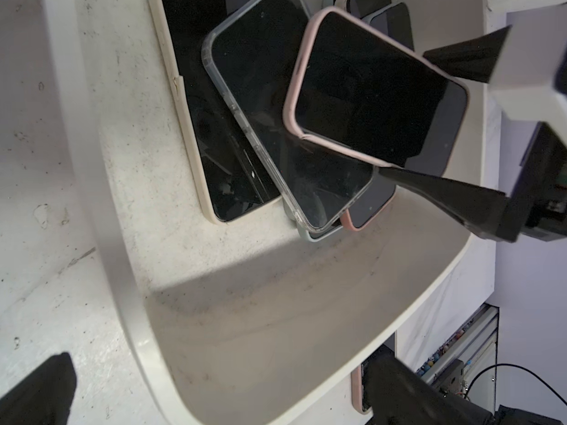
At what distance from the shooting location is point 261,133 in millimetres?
209

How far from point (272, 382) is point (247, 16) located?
207 millimetres

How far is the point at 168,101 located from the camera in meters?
0.179

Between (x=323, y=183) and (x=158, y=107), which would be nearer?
(x=158, y=107)

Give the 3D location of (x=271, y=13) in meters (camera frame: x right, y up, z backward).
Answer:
(-0.009, 0.123, -0.199)

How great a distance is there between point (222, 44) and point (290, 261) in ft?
0.556

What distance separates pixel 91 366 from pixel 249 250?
0.125 m

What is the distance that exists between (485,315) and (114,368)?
739 mm

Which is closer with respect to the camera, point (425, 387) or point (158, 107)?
point (425, 387)

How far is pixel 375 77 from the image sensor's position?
0.223 metres

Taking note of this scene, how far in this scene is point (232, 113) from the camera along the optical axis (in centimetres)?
19.9

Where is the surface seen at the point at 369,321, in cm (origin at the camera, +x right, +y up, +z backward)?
(6.0, -7.4, -24.6)

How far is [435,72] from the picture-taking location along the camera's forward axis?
24.6 centimetres

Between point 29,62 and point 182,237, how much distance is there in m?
0.122

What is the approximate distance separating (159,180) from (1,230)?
0.276 ft

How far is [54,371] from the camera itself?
2.93 inches

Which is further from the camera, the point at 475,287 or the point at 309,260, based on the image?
the point at 475,287

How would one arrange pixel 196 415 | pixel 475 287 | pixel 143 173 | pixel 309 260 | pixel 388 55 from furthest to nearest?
pixel 475 287, pixel 309 260, pixel 388 55, pixel 143 173, pixel 196 415

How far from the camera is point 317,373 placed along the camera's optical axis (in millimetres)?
192

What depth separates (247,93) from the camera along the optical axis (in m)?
0.198

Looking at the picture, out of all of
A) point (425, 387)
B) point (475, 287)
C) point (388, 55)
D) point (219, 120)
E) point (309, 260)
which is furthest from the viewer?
point (475, 287)

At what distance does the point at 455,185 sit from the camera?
0.225 m

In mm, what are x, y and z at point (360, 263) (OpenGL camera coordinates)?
(70, -45, -316)
